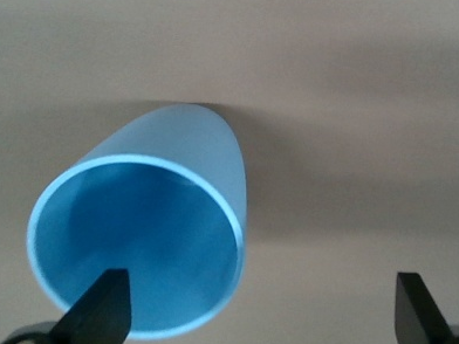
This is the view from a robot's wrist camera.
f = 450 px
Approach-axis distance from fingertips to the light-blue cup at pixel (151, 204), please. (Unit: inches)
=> Still 3.4 inches.
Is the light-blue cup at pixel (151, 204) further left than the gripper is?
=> yes
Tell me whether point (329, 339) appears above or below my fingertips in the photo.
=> In the photo, point (329, 339) is below the fingertips.
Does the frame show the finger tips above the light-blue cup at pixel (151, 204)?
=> No.
